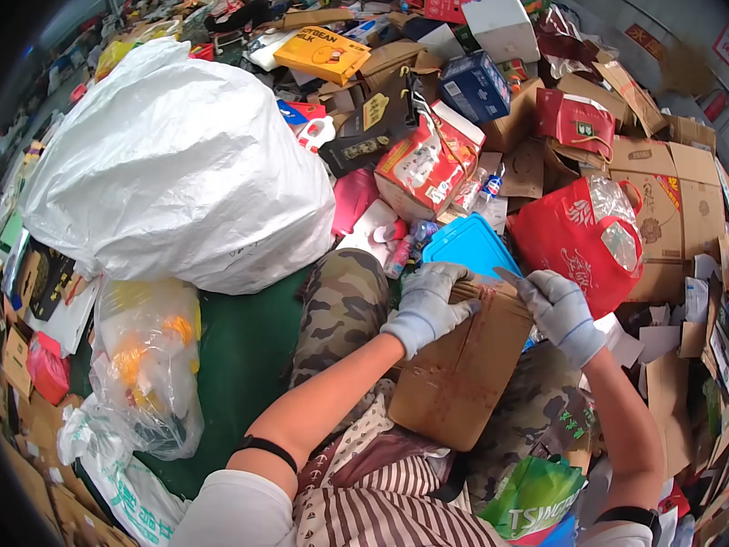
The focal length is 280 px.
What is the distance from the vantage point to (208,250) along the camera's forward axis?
1.552 ft

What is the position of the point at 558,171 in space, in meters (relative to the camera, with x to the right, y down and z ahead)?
(0.742, -0.407, 0.844)

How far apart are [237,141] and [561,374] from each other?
2.161 ft

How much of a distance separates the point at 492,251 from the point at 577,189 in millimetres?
361

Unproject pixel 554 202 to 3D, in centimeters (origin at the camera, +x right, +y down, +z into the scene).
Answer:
(58.8, -23.0, 71.0)

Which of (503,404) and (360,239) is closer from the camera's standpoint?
(503,404)

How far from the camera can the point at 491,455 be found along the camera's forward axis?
0.36m

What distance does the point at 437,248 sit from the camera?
0.74 meters

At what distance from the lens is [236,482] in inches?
6.87

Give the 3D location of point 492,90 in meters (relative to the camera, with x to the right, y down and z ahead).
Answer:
(0.415, -0.629, 0.731)

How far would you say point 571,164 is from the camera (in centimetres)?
73.6

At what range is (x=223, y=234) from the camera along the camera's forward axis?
1.560ft

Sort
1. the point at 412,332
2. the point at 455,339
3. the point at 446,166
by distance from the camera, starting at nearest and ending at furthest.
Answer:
the point at 412,332 < the point at 455,339 < the point at 446,166

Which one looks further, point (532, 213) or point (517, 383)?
point (532, 213)

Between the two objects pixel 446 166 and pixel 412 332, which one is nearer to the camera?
pixel 412 332

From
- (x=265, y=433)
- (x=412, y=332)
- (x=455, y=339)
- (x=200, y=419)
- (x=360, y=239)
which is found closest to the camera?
(x=265, y=433)

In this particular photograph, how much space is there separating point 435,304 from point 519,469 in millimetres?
549

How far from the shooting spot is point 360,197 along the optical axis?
97.6cm

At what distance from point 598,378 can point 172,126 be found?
64.9 centimetres

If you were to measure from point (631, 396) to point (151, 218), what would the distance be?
71.3cm

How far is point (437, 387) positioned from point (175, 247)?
1.644ft

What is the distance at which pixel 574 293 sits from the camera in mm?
258

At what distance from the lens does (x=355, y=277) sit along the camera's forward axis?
1.343 ft
